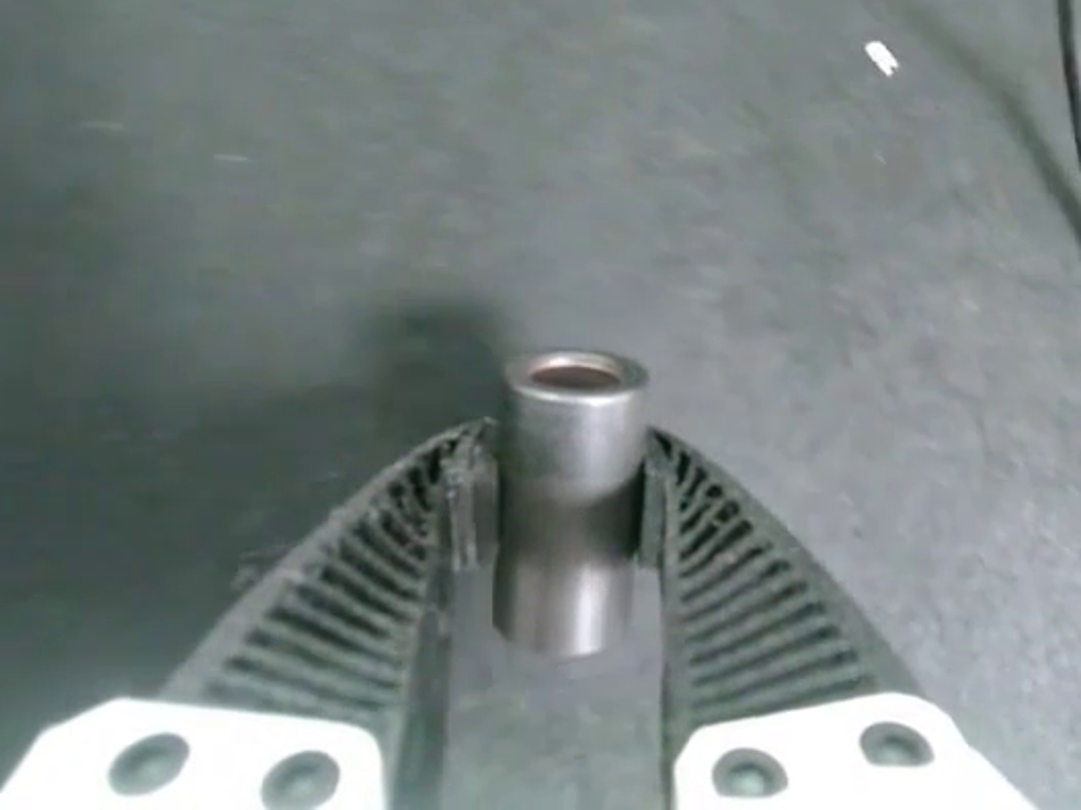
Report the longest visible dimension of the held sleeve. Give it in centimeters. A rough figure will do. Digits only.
4
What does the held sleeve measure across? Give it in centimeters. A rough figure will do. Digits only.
2
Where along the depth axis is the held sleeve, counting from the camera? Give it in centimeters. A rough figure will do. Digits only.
12
